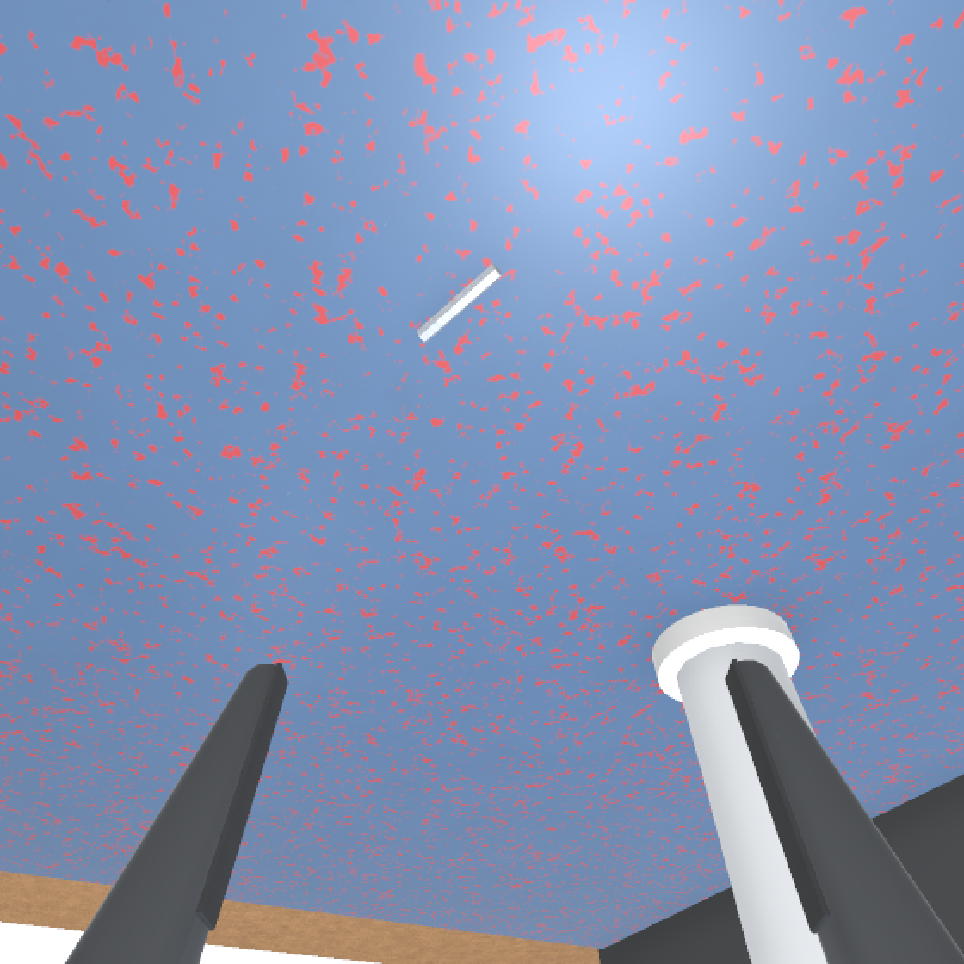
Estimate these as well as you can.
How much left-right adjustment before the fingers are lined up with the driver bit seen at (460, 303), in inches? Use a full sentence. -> Laterally, the driver bit seen at (460, 303) lies away from the gripper tips by 0.6 in to the left.
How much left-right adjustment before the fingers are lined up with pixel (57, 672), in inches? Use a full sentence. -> Laterally, pixel (57, 672) lies away from the gripper tips by 11.8 in to the left.
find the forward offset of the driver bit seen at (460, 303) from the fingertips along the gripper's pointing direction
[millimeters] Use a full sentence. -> To be level with the driver bit seen at (460, 303), the gripper must still advance 174 mm.
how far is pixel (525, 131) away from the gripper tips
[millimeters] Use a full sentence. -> From the fingertips, the distance to pixel (525, 131) comes to 190 mm.
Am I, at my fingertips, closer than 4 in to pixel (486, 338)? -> No.
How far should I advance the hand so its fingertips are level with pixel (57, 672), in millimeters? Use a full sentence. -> Along where the gripper points, the separation between its tips and pixel (57, 672) is 185 mm.
